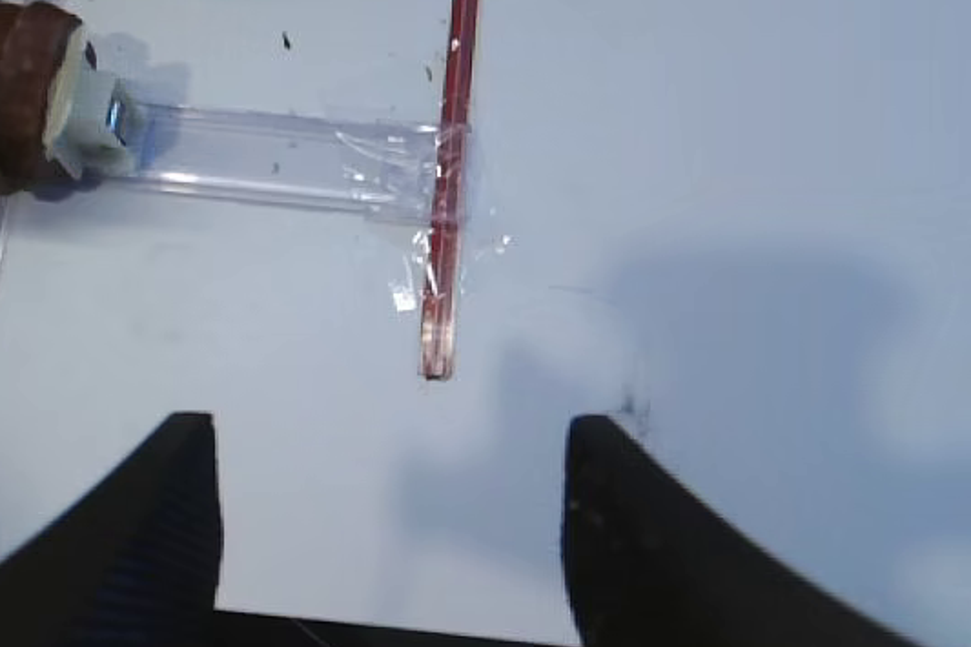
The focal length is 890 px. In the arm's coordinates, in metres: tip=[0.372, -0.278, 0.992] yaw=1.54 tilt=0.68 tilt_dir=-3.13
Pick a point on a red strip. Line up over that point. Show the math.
Red strip: at (438, 310)
Where the gripper would land: (402, 499)
Gap right in the picture ≈ 0.012 m
Gap up in the picture ≈ 0.064 m
Picture right, in the arm's axes = (cos(yaw), sin(yaw)) = (cos(1.54), sin(1.54)) = (0.031, 1.000)
Picture up, in the arm's axes = (-sin(yaw), cos(yaw)) = (-1.000, 0.031)
Move = gap right × picture right + gap up × picture up = 0.012 × (0.031, 1.000) + 0.064 × (-1.000, 0.031) = (-0.064, 0.014) m
Goal = tip + move = (0.372, -0.278) + (-0.064, 0.014) = (0.308, -0.264) m
Distance to move = √((-0.064)² + 0.014²) = 0.066 m
Lined up before moving (within 0.02 m)? 0.066 ≥ 0.02, so no
